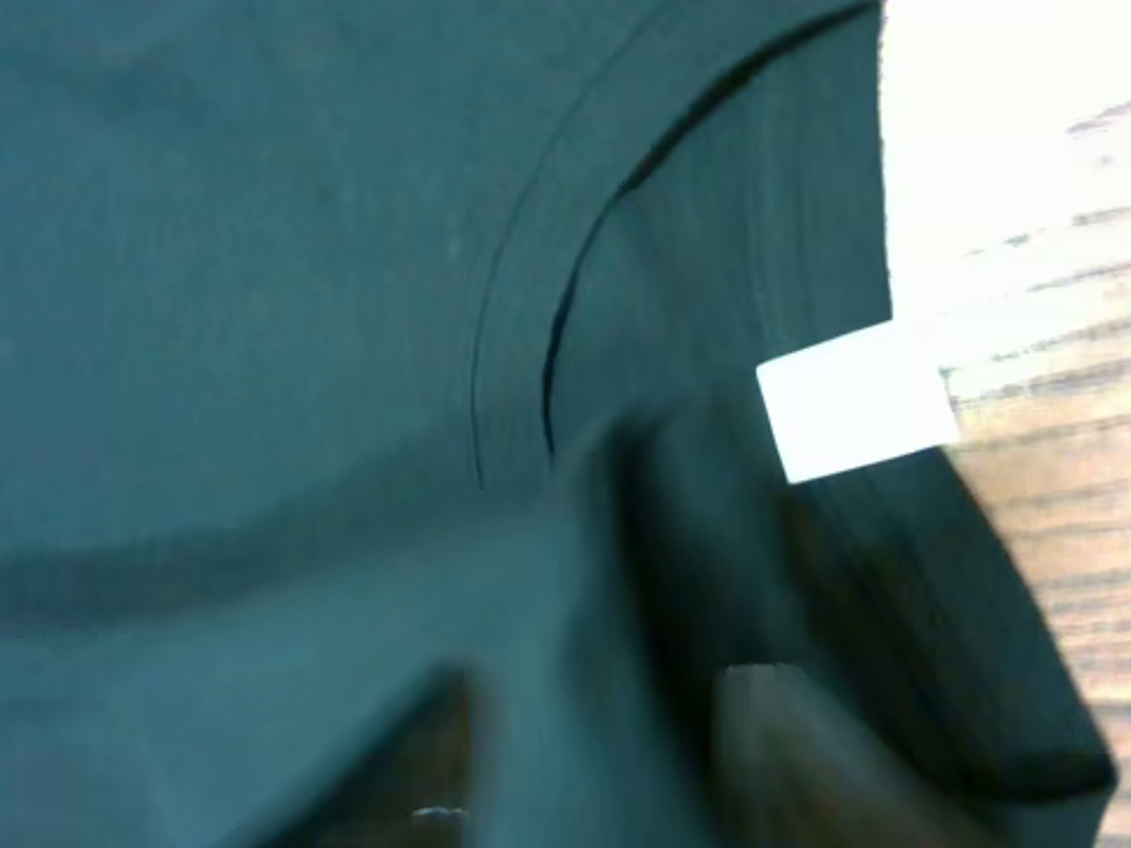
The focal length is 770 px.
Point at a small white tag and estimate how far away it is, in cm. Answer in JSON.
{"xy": [856, 392], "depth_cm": 16.9}
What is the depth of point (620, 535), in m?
0.18
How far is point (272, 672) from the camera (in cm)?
22.0
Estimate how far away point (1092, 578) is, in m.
0.15
